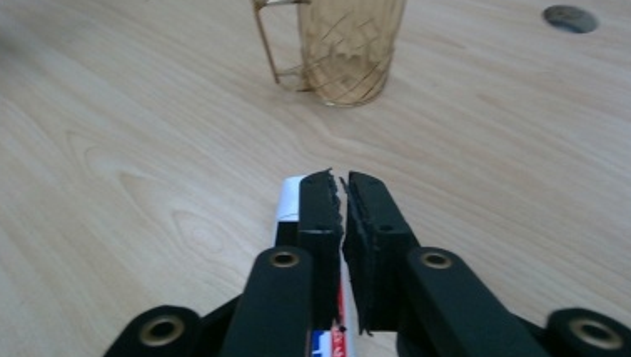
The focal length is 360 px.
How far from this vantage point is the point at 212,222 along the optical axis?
0.23 m

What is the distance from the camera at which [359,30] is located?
24.4 centimetres

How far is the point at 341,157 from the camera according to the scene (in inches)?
10.42

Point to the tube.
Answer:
(289, 199)

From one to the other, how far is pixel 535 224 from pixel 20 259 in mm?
324

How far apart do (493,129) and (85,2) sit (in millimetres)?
440

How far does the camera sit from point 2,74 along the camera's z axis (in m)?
0.33

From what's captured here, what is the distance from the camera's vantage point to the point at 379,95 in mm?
300

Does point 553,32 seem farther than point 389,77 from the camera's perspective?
Yes

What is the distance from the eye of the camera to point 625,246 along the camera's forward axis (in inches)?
8.74

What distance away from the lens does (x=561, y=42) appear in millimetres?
338

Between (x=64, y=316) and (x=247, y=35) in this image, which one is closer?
(x=64, y=316)

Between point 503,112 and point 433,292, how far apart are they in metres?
0.27

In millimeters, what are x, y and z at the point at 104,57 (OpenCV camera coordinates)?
(-201, -115, 339)

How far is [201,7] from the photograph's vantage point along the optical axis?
38.6 centimetres

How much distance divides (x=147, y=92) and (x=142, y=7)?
145mm

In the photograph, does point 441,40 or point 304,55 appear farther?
point 441,40

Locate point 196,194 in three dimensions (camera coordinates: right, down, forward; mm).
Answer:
(-82, 11, 248)
